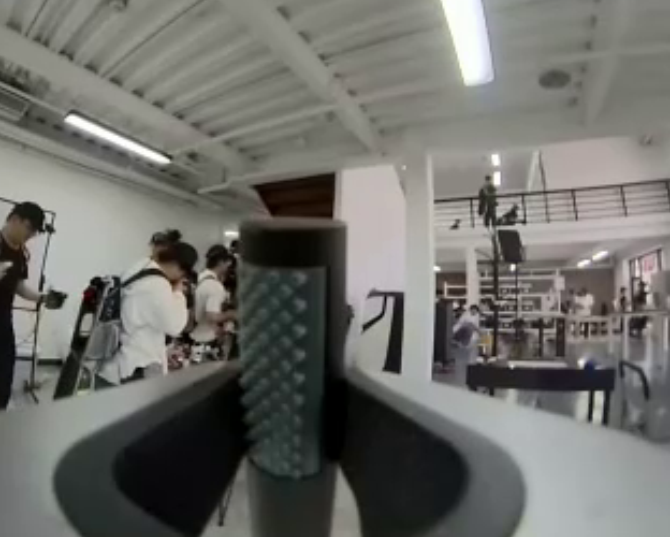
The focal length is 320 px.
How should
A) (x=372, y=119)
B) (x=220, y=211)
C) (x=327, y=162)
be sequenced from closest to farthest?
(x=372, y=119), (x=327, y=162), (x=220, y=211)

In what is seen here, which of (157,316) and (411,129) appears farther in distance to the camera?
(411,129)

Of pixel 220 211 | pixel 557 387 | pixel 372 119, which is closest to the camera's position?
pixel 557 387

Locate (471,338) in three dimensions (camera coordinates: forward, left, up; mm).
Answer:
(6545, -2767, -1468)

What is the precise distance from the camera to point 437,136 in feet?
9.430

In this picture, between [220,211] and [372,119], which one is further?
[220,211]

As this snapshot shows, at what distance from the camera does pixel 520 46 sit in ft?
5.649

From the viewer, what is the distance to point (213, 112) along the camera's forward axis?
276.9 centimetres

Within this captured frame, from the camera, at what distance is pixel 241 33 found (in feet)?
5.640

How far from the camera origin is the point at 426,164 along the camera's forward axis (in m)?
2.919

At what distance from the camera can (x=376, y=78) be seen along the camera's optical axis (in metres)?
2.224

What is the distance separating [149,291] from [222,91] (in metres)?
1.938

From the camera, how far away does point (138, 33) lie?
5.265 feet

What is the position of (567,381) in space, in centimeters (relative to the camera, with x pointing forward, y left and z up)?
(197.6, -155.2, -80.1)

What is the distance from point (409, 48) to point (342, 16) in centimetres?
53.9

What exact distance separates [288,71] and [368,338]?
8.857 feet

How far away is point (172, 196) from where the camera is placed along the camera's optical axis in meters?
4.354

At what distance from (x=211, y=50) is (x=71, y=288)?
3.365 m

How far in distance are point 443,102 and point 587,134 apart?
132.0 cm

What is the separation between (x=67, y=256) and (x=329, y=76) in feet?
12.205

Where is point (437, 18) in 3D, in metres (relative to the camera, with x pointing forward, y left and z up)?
(1.569, -0.671, 1.472)

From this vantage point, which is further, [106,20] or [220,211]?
[220,211]

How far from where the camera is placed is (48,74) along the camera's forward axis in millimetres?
1682
